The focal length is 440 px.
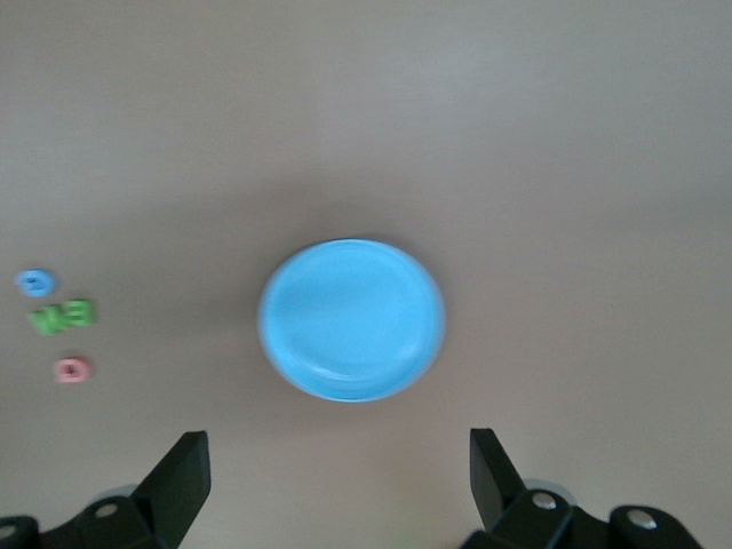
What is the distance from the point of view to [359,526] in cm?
61.7

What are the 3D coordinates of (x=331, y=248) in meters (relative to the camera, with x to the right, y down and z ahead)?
(-0.041, -0.030, 0.481)

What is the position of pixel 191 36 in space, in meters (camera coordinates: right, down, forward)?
(-0.173, -0.236, 0.430)

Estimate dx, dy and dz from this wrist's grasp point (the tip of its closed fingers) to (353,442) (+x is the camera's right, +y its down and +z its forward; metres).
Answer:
(-0.008, 0.156, 0.410)

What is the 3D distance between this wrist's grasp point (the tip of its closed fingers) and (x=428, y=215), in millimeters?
353

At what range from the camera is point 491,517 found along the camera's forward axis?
0.123m

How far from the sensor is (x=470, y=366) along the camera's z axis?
541 millimetres

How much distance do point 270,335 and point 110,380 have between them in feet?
0.732

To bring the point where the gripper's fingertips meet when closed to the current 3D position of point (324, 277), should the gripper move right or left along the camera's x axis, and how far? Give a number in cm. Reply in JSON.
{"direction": "left", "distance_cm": 3.9}

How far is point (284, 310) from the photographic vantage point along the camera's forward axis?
0.507 meters

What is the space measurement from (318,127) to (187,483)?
39.0cm

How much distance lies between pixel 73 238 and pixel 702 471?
84.4cm

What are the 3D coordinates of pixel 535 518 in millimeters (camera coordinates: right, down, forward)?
(37, 54, 97)

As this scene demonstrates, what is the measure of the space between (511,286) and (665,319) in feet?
0.634

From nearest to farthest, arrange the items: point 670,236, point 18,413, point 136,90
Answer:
point 136,90, point 670,236, point 18,413

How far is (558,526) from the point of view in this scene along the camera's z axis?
94mm

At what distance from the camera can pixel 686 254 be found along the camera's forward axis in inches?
19.65

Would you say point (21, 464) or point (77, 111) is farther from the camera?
point (21, 464)

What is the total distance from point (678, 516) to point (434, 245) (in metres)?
0.532

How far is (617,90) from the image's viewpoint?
0.447 meters

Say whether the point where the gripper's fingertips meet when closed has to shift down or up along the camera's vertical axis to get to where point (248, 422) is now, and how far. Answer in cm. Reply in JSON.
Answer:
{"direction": "down", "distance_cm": 12.7}

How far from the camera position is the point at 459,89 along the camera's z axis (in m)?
0.446

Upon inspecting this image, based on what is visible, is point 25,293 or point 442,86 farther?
point 25,293

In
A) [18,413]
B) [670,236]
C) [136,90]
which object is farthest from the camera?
[18,413]

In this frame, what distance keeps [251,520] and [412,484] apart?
0.761 feet

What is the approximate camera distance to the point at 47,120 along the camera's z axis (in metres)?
0.453

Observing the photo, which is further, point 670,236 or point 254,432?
point 254,432
